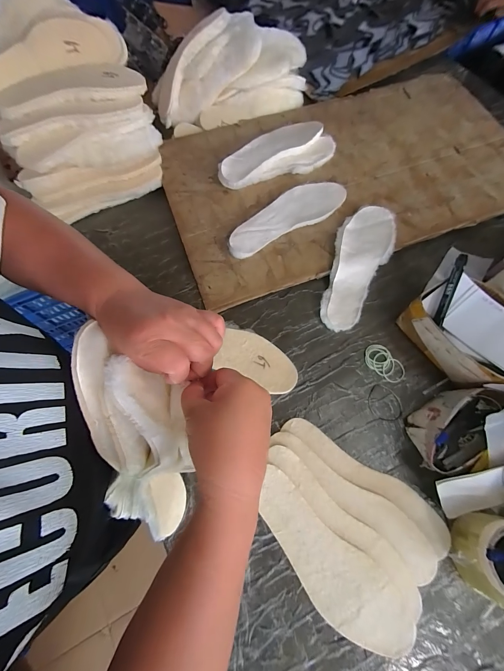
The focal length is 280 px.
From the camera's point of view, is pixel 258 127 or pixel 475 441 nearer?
pixel 475 441

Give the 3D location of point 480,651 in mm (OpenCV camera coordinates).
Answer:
(296, 410, 364)

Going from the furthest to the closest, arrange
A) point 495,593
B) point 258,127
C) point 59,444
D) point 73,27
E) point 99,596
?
point 99,596
point 258,127
point 73,27
point 495,593
point 59,444

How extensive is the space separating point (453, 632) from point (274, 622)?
0.782 feet

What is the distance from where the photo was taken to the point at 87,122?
1.792 ft

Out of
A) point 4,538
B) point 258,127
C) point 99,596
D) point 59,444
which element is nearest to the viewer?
point 4,538

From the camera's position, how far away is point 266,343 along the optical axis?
0.510 m

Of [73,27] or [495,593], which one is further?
[73,27]

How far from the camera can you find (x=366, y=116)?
2.347ft

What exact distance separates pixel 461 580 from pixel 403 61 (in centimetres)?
122.3

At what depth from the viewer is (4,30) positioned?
55.5 centimetres

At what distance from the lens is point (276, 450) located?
1.455ft

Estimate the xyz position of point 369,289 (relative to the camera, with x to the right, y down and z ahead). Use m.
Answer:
(0.235, -0.091, 0.562)

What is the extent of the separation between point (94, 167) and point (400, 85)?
2.621 ft

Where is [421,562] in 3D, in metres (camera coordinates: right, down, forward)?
(0.234, 0.314, 0.388)

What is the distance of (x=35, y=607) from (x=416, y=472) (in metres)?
0.480

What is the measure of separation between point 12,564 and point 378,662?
452mm

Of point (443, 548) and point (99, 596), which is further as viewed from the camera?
point (99, 596)

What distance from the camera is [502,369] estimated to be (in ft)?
1.373

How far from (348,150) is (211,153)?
331 mm

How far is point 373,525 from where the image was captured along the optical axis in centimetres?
40.3

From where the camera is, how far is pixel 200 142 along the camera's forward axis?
679mm

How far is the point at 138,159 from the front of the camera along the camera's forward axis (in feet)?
2.005
